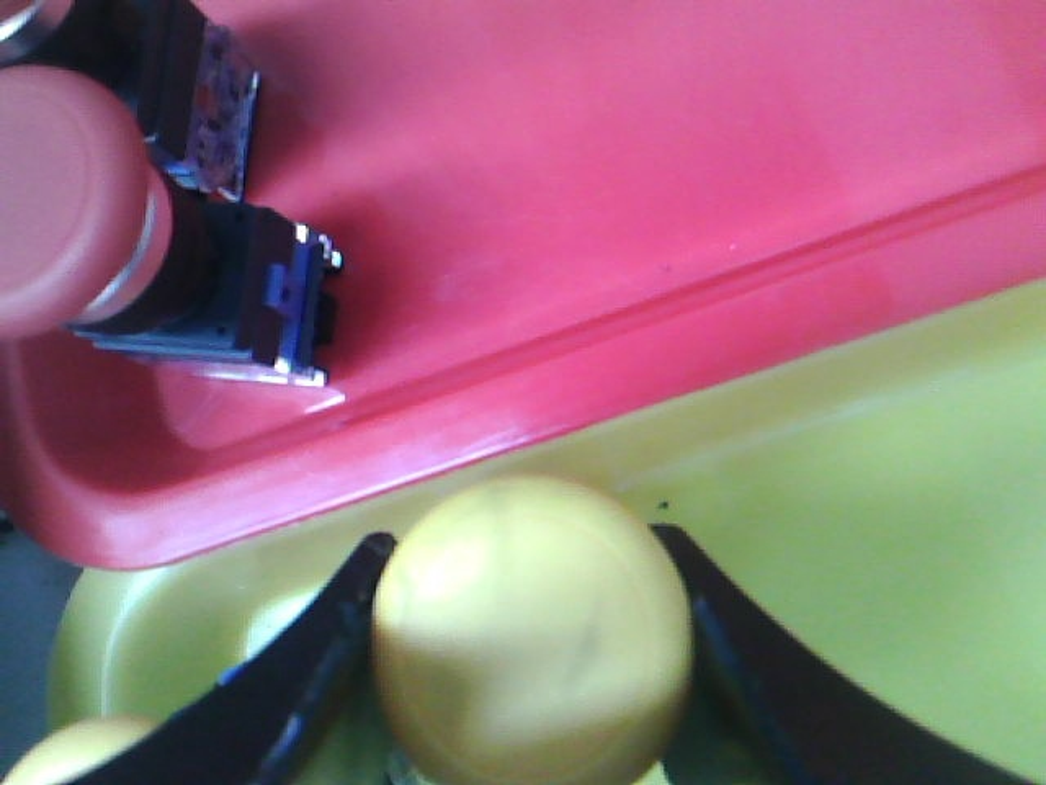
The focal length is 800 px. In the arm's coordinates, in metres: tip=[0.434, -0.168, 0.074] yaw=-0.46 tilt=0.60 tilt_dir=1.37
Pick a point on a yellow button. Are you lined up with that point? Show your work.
Yellow button: at (531, 646)
Going straight down, the gripper lands at: (538, 594)
Offset right in the image ≈ 0.004 m
Offset up in the image ≈ -0.004 m
Image right, in the arm's axes = (cos(yaw), sin(yaw)) = (cos(-0.46), sin(-0.46)) = (0.896, -0.444)
Image up, in the arm's axes = (-sin(yaw), cos(yaw)) = (0.444, 0.896)
Move = offset right × image right + offset up × image up = 0.004 × (0.896, -0.444) + (-0.004) × (0.444, 0.896) = (0.002, -0.005) m
New position = tip + move = (0.434, -0.168) + (0.002, -0.005) = (0.436, -0.173) m
Distance to move = √(0.002² + (-0.005)²) = 0.005 m
Lined up (within 0.02 m)? 0.005 < 0.02, so yes
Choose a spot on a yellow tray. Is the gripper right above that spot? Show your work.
Yellow tray: at (852, 489)
Going straight down, the gripper lands at: (538, 594)
Offset right in the image ≈ 0.056 m
Offset up in the image ≈ 0.016 m
Image right, in the arm's axes = (cos(yaw), sin(yaw)) = (cos(-0.46), sin(-0.46)) = (0.896, -0.444)
Image up, in the arm's axes = (-sin(yaw), cos(yaw)) = (0.444, 0.896)
Move = offset right × image right + offset up × image up = 0.056 × (0.896, -0.444) + 0.016 × (0.444, 0.896) = (0.057, -0.011) m
New position = tip + move = (0.434, -0.168) + (0.057, -0.011) = (0.491, -0.179) m
Distance to move = √(0.057² + (-0.011)²) = 0.058 m
Lined up (within 0.02 m)? 0.058 ≥ 0.02, so no
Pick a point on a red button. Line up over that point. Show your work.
Red button: at (66, 203)
Going straight down, the gripper lands at: (538, 594)
Offset right in the image ≈ -0.058 m
Offset up in the image ≈ 0.053 m
Image right, in the arm's axes = (cos(yaw), sin(yaw)) = (cos(-0.46), sin(-0.46)) = (0.896, -0.444)
Image up, in the arm's axes = (-sin(yaw), cos(yaw)) = (0.444, 0.896)
Move = offset right × image right + offset up × image up = -0.058 × (0.896, -0.444) + 0.053 × (0.444, 0.896) = (-0.028, 0.073) m
New position = tip + move = (0.434, -0.168) + (-0.028, 0.073) = (0.406, -0.095) m
Distance to move = √((-0.028)² + 0.073²) = 0.078 m
Lined up to begin with (within 0.02 m)? 0.078 ≥ 0.02, so no
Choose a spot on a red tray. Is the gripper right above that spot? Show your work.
Red tray: at (652, 180)
Going straight down, the gripper lands at: (538, 594)
Offset right in the image ≈ 0.020 m
Offset up in the image ≈ 0.086 m
Image right, in the arm's axes = (cos(yaw), sin(yaw)) = (cos(-0.46), sin(-0.46)) = (0.896, -0.444)
Image up, in the arm's axes = (-sin(yaw), cos(yaw)) = (0.444, 0.896)
Move = offset right × image right + offset up × image up = 0.020 × (0.896, -0.444) + 0.086 × (0.444, 0.896) = (0.056, 0.068) m
New position = tip + move = (0.434, -0.168) + (0.056, 0.068) = (0.490, -0.100) m
Distance to move = √(0.056² + 0.068²) = 0.088 m
Lined up (within 0.02 m)? 0.088 ≥ 0.02, so no
